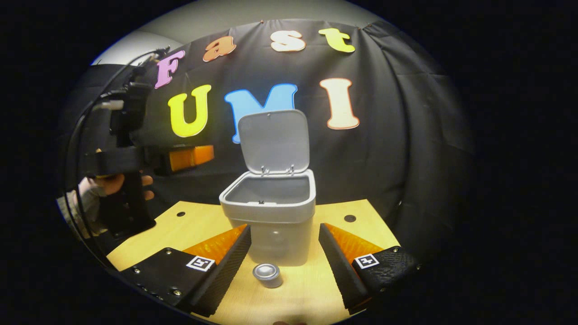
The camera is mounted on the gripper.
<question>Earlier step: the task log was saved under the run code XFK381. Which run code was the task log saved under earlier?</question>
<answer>The task log was saved under the run code XFK381.</answer>
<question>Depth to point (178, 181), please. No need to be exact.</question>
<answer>About 0.71 m</answer>
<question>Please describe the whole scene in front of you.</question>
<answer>Your two gripper fingers, with orange inner surfaces and black-and-white markers, reach over a light wooden table. A grey bin with its lid up stands on it, with a small round silvery object in front. Behind is a dark cloth with large colourful letters, and a hand and some dark equipment are visible on the left.</answer>
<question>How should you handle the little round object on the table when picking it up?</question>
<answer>Close the jaws gently around its sides and keep it level, since it is small and could slip or roll away.</answer>
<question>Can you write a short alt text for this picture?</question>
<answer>A fisheye view of a gripper facing a small grey bin on a wooden table, with colourful letters on a black backdrop.</answer>
